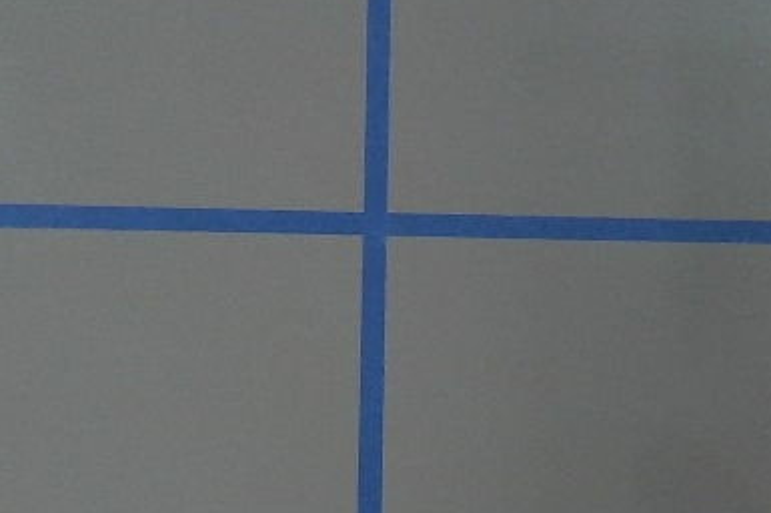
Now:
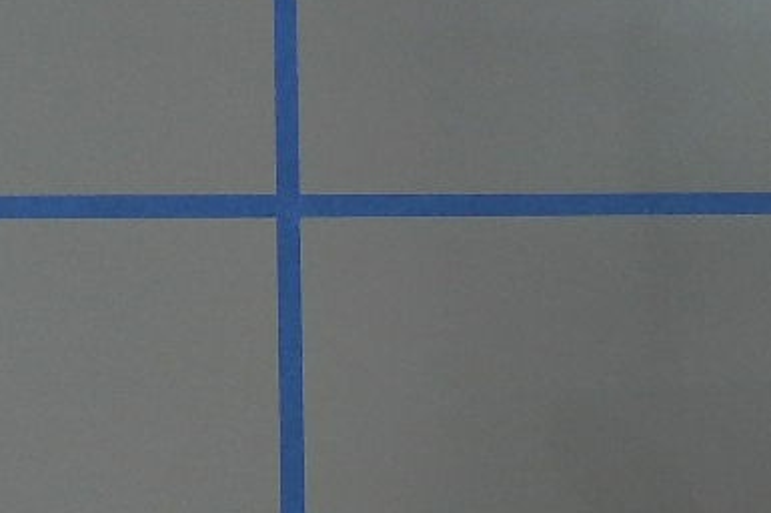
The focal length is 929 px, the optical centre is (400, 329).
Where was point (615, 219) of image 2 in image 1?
[712, 247]
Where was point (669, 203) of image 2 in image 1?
[770, 231]
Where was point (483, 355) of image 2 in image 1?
[570, 384]
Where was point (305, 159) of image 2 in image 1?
[393, 176]
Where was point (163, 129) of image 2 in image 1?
[250, 141]
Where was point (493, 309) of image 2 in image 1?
[582, 337]
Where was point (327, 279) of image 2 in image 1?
[412, 300]
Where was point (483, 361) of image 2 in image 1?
[569, 390]
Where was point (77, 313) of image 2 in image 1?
[159, 328]
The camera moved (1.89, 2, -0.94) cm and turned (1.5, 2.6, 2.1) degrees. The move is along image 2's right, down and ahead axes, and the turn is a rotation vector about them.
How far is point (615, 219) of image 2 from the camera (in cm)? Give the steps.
Match in image 1: (712, 247)
Lens distortion: small
Corrected for the turn = (712, 247) rotated by (-1.5, -2.6, -2.1) degrees = (662, 262)
Shift in x = 662 - 615 = 47 px
Pixels from centre = 662 - 400 = 262 px
Depth = (focal length * move right - pixels from centre * move ahead) / shift = (929 * 1.89 - 262 * (-0.94)) / 47 = (1755.81 - (-246.28)) / 47 = 2002.09 / 47 = 42.6 cm
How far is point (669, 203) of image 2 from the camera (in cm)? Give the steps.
Match in image 1: (770, 231)
Lens distortion: small
Corrected for the turn = (770, 231) rotated by (-1.5, -2.6, -2.1) degrees = (718, 244)
Shift in x = 718 - 669 = 49 px
Pixels from centre = 718 - 400 = 318 px
Depth = (focal length * move right - pixels from centre * move ahead) / shift = (929 * 1.89 - 318 * (-0.94)) / 49 = (1755.81 - (-298.92)) / 49 = 2054.73 / 49 = 41.9 cm
